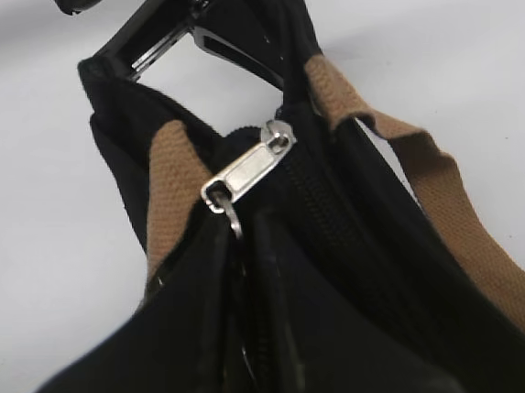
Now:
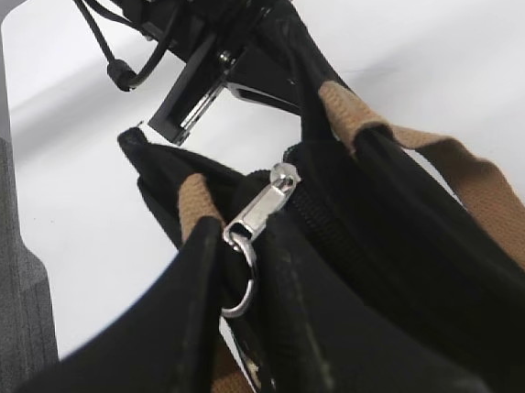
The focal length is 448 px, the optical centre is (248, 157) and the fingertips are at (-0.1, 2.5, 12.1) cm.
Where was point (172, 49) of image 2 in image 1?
out of view
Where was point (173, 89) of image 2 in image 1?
[130, 22]
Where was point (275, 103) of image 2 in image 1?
[241, 61]
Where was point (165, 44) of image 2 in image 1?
out of view
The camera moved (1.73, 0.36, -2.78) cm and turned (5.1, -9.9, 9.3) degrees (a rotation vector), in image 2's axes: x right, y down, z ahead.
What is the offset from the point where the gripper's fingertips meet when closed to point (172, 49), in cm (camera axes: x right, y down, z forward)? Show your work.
Match in image 1: out of view, so can't triangulate
Depth by eye ≈ 25.1 cm
Right of the camera = (x - centre x) · depth / focal length = (172 - 248) · 25.1 / 448 = -4.3 cm
Down from the camera = (y - centre y) · depth / focal length = (49 - 157) · 25.1 / 448 = -6.1 cm
From the fingertips = (right, down, depth) - fingertips = (-4.3, -6.1, 25.1) - (-0.1, 2.5, 12.1) = (-4.2, -8.6, 13.0) cm
Between the fingers? no
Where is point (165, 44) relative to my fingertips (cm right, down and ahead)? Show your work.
Match in image 1: out of view, so can't triangulate
Depth by eye ≈ 24.0 cm
Right of the camera = (x - centre x) · depth / focal length = (165 - 248) · 24.0 / 448 = -4.4 cm
Down from the camera = (y - centre y) · depth / focal length = (44 - 157) · 24.0 / 448 = -6.1 cm
From the fingertips = (right, down, depth) - fingertips = (-4.4, -6.1, 24.0) - (-0.1, 2.5, 12.1) = (-4.3, -8.6, 11.9) cm
Between the fingers? no
